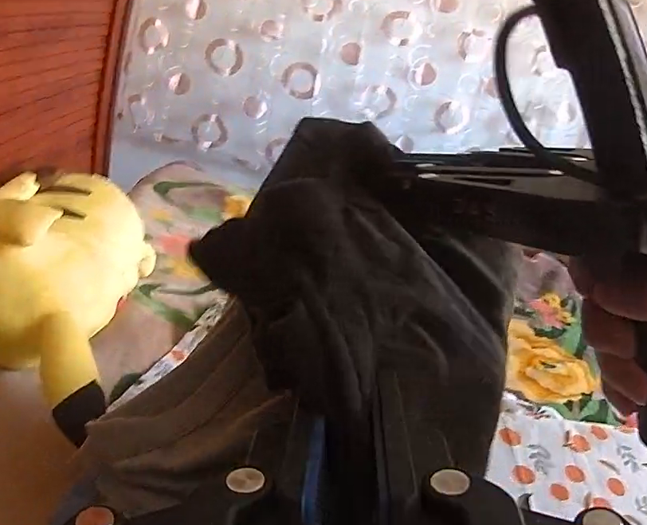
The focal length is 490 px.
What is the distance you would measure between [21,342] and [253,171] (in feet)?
5.275

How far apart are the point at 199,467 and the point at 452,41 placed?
1.953m

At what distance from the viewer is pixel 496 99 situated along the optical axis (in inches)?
72.98

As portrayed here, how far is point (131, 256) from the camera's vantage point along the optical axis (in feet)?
2.352

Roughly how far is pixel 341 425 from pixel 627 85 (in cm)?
13.7

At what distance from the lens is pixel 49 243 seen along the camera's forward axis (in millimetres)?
514

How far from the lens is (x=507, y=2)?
1665 millimetres

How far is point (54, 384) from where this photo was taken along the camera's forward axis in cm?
42.7

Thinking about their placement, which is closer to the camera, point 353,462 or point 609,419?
point 353,462

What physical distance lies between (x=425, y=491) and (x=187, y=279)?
77.3cm

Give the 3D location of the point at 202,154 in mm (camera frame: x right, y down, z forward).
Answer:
(-504, -446, 1980)

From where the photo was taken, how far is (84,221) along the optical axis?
24.93 inches

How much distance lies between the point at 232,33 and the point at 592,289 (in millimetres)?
1885

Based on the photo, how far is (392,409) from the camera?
102mm

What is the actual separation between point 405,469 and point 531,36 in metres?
2.057

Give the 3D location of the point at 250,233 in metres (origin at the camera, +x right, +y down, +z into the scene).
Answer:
(-0.021, -0.008, 0.143)

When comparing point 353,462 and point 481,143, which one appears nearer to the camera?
point 353,462

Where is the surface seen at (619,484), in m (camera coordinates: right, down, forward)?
(0.241, 0.183, 0.322)

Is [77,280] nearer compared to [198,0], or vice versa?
[77,280]

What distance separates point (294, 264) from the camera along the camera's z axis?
13.5cm

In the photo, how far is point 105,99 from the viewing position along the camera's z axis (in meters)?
0.982

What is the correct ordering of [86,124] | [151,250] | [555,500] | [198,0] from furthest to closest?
[198,0] → [86,124] → [151,250] → [555,500]

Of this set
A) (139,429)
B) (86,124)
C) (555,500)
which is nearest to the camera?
(139,429)
